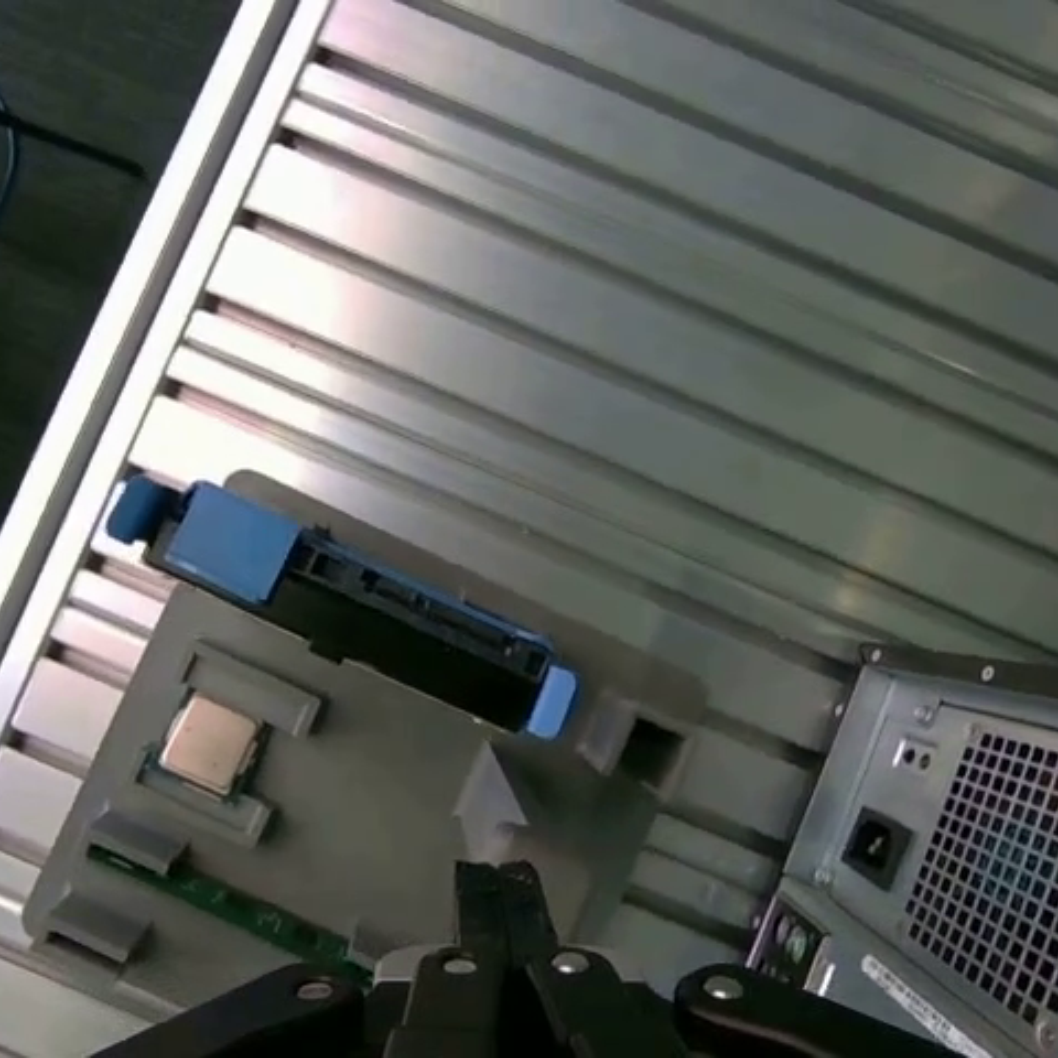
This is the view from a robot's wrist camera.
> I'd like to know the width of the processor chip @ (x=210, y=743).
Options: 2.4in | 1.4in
1.4in
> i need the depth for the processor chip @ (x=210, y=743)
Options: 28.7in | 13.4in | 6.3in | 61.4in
13.4in
